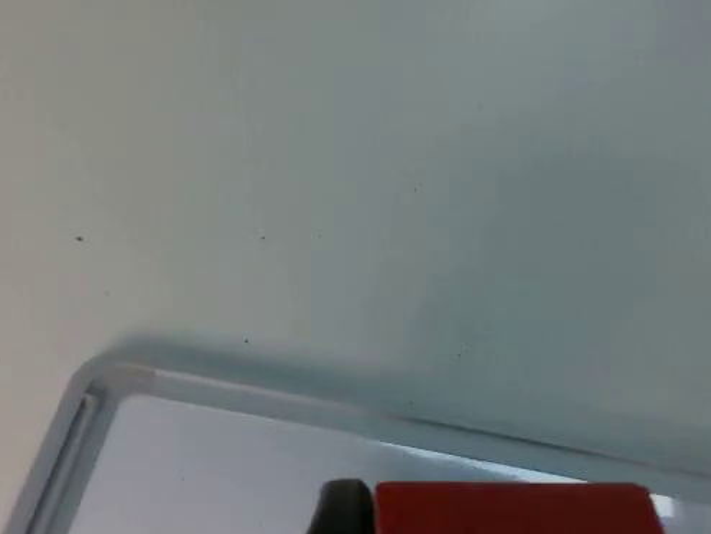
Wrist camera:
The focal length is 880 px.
Measured from the camera, the closer of point column 170, row 190 and point column 609, row 474 is point column 609, row 474.
Point column 186, row 143 lies at roughly 40 centimetres from the camera.
Point column 85, row 3 is at a depth of 48 centimetres.
From the lens, point column 395, row 218 is about 38 centimetres away.
